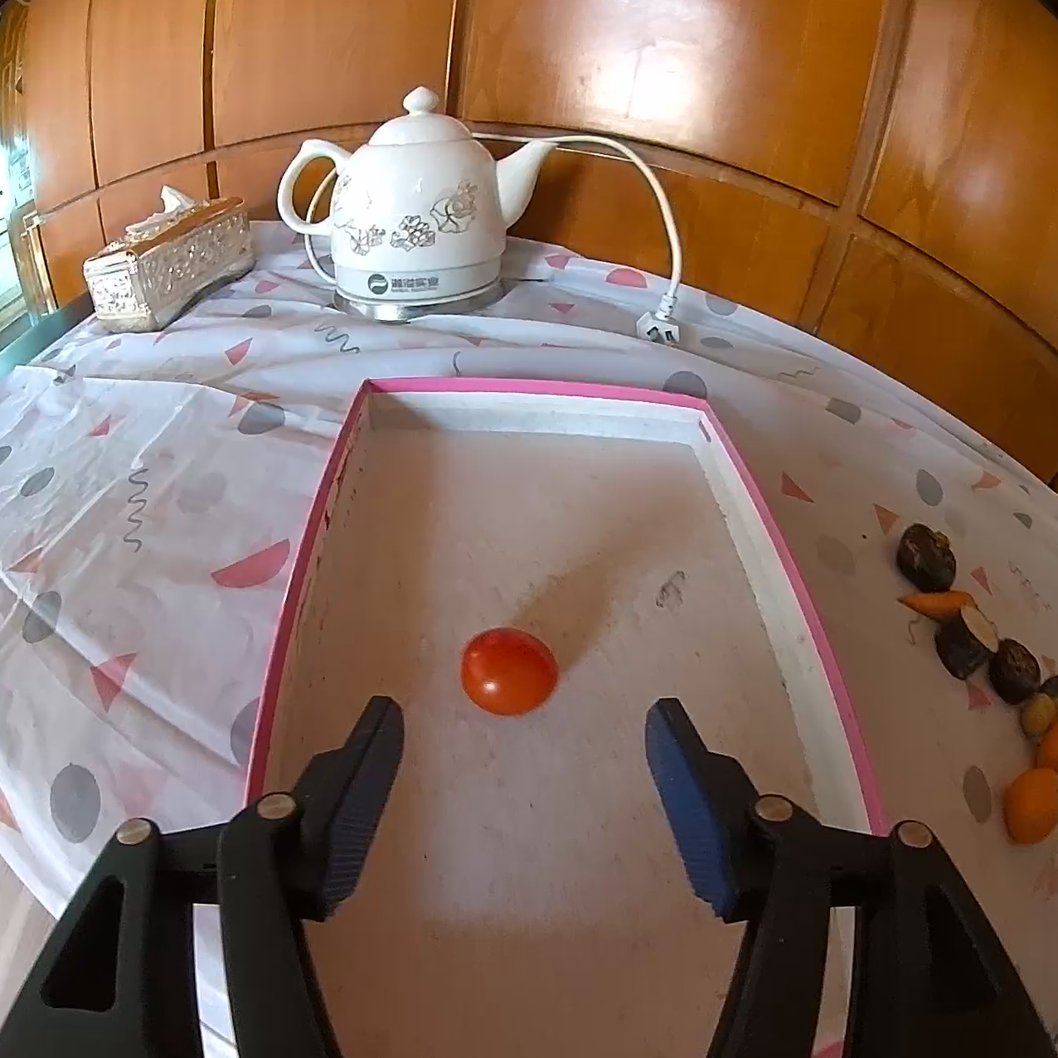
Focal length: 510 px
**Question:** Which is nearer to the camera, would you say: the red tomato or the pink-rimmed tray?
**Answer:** red tomato

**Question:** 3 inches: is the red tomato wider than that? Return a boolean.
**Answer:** False

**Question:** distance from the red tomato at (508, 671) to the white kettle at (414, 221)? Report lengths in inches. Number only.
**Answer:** 13.1

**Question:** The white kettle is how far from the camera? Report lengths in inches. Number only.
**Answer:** 11.9

